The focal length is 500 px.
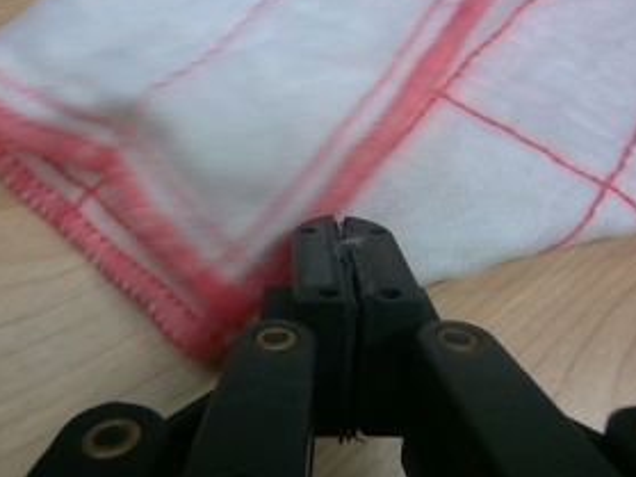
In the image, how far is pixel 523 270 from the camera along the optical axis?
0.402ft

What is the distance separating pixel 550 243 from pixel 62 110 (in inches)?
4.54

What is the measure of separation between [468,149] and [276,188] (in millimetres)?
46

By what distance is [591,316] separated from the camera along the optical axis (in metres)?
0.119

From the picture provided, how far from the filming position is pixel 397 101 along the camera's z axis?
118mm

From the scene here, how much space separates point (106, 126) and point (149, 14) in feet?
0.105

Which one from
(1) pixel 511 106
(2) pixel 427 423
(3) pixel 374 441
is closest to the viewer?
(2) pixel 427 423

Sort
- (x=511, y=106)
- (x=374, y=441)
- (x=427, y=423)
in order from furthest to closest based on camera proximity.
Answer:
(x=511, y=106) → (x=374, y=441) → (x=427, y=423)

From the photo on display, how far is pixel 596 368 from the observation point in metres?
0.114

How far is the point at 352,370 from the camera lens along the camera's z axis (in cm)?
7.8

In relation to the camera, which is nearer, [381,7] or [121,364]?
[121,364]

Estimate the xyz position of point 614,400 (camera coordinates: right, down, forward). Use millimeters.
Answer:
(65, 36, 112)

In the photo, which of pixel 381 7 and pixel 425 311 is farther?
pixel 381 7

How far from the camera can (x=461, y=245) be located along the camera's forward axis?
4.11 inches

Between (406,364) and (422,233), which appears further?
(422,233)

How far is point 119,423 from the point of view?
59mm

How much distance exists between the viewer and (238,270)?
0.095 m

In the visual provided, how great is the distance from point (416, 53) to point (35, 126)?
0.294ft

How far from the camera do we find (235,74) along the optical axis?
11.1 cm

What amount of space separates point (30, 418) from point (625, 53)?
17.3cm

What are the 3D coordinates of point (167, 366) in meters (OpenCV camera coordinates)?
(-0.032, 0.027, 0.102)

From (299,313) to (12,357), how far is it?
0.068 m

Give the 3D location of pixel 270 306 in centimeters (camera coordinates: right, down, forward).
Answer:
(-0.8, 1.1, 8.2)
